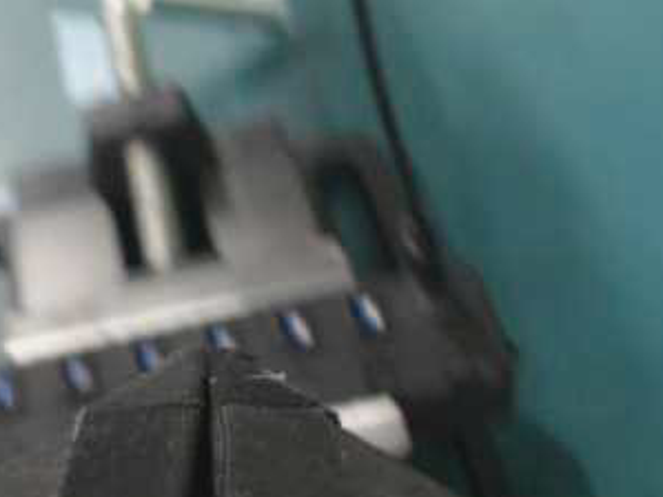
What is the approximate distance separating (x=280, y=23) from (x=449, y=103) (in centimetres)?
8.2

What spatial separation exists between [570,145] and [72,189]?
18.0cm

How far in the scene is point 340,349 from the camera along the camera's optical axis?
39.7 cm

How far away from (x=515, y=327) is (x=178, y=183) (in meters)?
0.13

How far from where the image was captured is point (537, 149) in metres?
0.53

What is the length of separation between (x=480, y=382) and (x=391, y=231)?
4.43 inches

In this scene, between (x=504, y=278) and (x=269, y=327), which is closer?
(x=269, y=327)

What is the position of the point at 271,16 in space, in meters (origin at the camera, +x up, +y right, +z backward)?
(0.092, -0.024, -0.583)

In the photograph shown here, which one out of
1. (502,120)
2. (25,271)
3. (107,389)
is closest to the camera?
(107,389)

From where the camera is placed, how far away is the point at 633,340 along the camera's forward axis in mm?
465

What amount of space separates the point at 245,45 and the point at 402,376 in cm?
22.8

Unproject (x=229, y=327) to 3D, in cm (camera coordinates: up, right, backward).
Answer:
(-2.2, -2.9, -40.5)

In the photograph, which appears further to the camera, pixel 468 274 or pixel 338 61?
pixel 338 61

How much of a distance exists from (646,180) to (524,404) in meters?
0.11

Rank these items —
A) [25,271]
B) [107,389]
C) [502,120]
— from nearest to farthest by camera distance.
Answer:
[107,389], [25,271], [502,120]

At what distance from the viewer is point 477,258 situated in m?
0.49

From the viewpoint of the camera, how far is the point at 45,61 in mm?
578

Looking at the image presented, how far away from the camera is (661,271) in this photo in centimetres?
48.5

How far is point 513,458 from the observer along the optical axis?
43.5 centimetres

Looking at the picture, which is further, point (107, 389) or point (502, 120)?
point (502, 120)

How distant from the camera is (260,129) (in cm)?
50.7

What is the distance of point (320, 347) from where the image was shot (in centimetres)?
39.8

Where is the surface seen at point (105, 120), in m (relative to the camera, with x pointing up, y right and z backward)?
(0.043, -0.077, -0.489)
